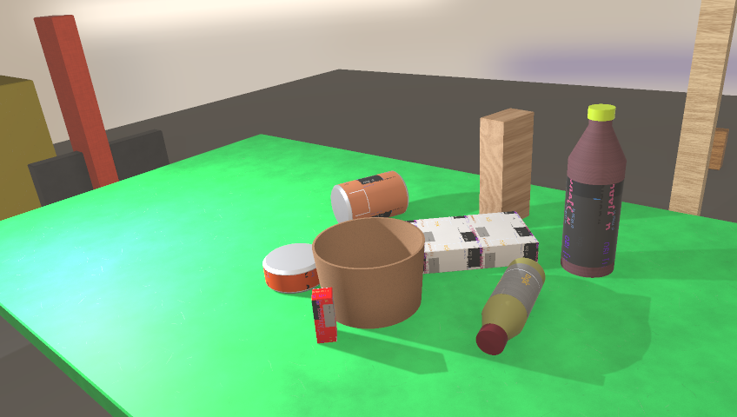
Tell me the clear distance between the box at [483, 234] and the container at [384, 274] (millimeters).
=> 12 millimetres
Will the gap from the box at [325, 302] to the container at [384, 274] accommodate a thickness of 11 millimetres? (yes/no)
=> no
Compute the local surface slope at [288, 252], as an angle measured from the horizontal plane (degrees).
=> 0 deg
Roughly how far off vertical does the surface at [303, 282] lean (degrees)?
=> 0 deg
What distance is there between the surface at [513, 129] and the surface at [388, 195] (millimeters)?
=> 215 millimetres
